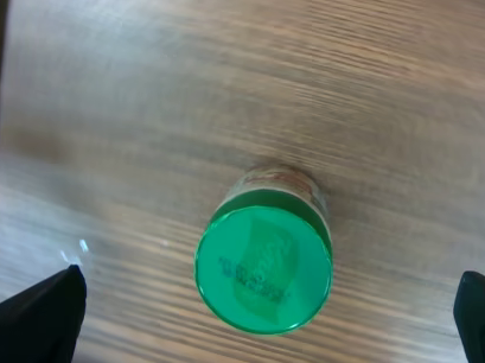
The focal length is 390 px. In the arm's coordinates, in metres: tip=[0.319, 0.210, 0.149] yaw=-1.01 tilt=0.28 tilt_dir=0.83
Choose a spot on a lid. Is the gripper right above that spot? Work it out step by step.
Lid: pixel (263, 266)
Where the gripper would land: (284, 197)
Offset right in the picture ≈ -0.008 m
Offset up in the picture ≈ -0.028 m
Picture right, in the arm's axes = (cos(yaw), sin(yaw)) = (cos(-1.01), sin(-1.01)) = (0.532, -0.847)
Picture up, in the arm's axes = (-sin(yaw), cos(yaw)) = (0.847, 0.532)
Move = offset right × picture right + offset up × picture up = -0.008 × (0.532, -0.847) + (-0.028) × (0.847, 0.532) = (-0.028, -0.008) m
New position = tip + move = (0.319, 0.210) + (-0.028, -0.008) = (0.291, 0.202) m
Distance to move = √((-0.028)² + (-0.008)²) = 0.029 m
Lined up (within 0.02 m)? 0.029 ≥ 0.02, so no
